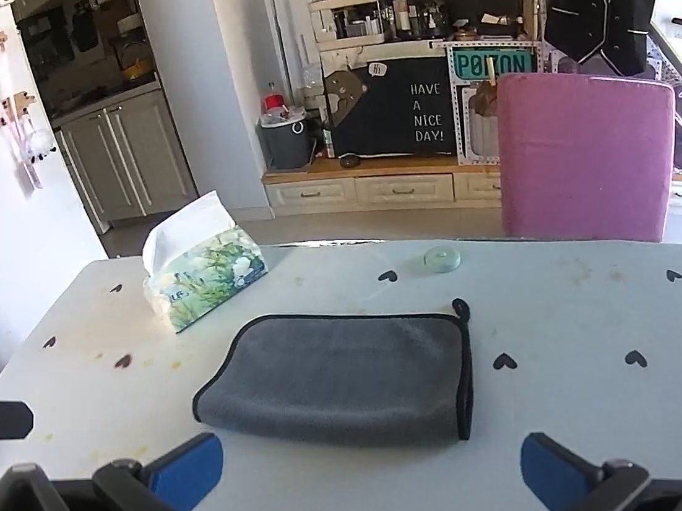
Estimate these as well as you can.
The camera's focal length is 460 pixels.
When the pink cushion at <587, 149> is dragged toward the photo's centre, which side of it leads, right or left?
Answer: Left
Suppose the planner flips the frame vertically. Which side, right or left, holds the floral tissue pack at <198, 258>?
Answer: Left
